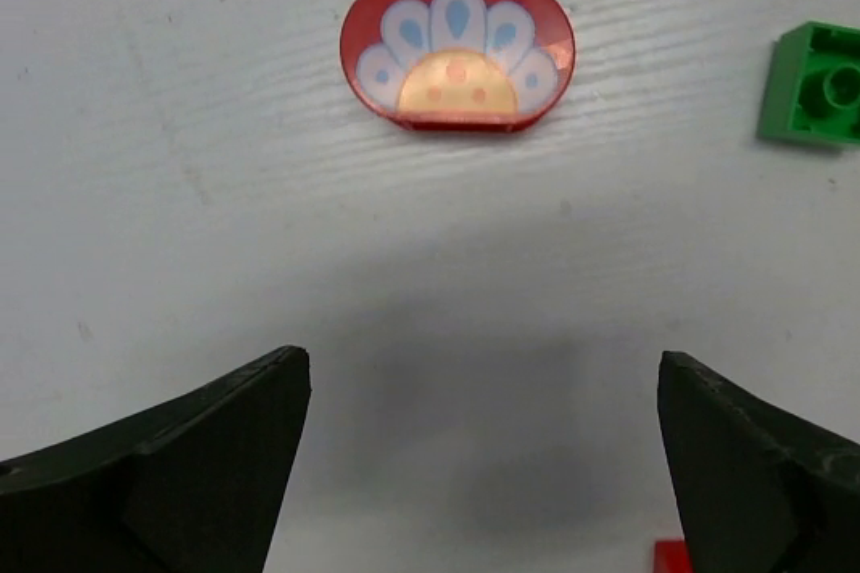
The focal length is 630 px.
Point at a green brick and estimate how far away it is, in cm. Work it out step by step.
Location: (835, 76)
Opposite edges: (824, 145), (845, 28)
Size in the image = sqrt((845 - 824)^2 + (145 - 28)^2) = 119 px
True size ≈ 3.3 cm
Distance from the camera = focal length * true size / size in the image = 630 * 3.3 / 119 = 17.5 cm
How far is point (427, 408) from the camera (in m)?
0.221
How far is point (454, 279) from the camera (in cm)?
21.3
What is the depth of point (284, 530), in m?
0.228
